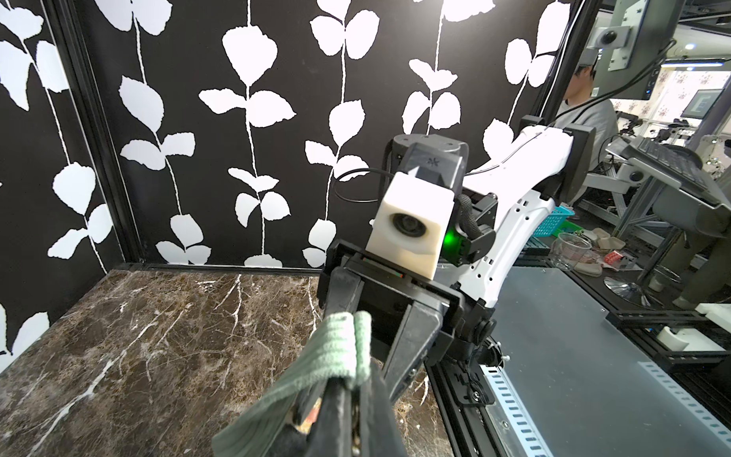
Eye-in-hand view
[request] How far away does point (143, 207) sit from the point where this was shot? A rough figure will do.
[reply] ~658 mm
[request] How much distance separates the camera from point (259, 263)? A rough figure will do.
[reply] ~778 mm
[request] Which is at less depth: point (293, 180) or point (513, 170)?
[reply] point (513, 170)
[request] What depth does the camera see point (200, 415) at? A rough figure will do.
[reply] ~401 mm
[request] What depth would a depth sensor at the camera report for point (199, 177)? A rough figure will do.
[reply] ~643 mm
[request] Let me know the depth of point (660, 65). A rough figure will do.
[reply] ~456 mm
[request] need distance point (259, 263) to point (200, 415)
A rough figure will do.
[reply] ~419 mm
